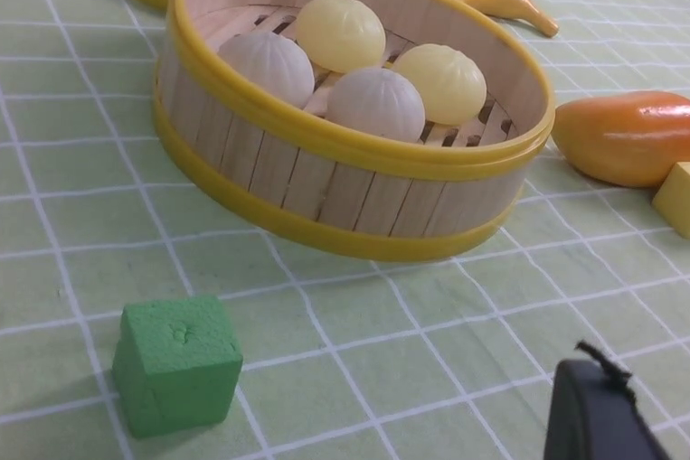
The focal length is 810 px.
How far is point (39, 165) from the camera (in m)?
0.383
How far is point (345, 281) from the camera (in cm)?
38.3
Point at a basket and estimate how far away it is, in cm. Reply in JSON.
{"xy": [369, 197], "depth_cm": 37.8}
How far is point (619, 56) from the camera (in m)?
0.743
